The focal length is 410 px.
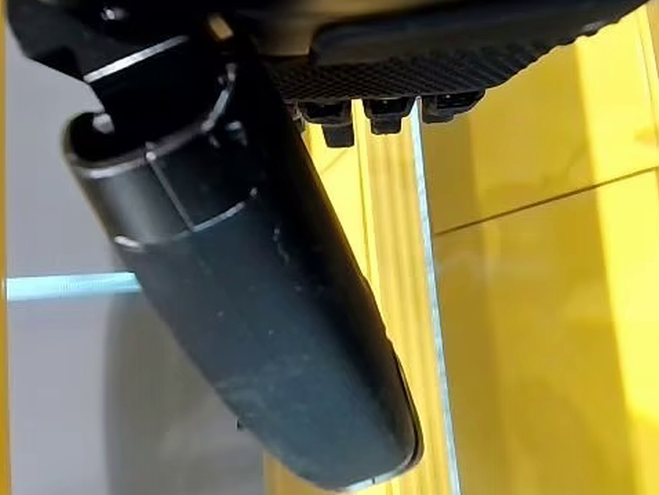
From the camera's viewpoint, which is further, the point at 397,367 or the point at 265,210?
the point at 397,367

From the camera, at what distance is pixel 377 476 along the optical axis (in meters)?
0.08

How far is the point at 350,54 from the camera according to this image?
0.06 metres

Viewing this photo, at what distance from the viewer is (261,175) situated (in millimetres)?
57

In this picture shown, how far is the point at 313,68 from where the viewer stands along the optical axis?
7.0 cm

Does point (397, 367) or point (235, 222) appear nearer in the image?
point (235, 222)

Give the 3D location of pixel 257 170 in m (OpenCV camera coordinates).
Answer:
(-0.010, -0.010, 0.057)

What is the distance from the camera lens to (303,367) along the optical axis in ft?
0.22

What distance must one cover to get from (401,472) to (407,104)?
9.2 centimetres

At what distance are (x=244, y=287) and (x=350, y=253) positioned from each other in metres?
0.02

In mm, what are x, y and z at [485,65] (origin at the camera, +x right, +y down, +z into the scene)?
(27, -31, 70)

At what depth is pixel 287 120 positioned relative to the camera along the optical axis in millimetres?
61

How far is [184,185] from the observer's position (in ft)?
0.18

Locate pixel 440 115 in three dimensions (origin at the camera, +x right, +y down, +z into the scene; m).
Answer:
(0.032, -0.038, 0.118)

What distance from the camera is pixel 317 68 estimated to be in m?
0.07

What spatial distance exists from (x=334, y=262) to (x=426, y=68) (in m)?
0.04

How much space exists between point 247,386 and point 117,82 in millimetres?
49

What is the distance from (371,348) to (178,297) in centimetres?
3.3

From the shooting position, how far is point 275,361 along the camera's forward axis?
68mm

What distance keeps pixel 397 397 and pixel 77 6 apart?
7.8cm

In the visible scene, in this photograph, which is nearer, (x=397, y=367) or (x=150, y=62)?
(x=150, y=62)
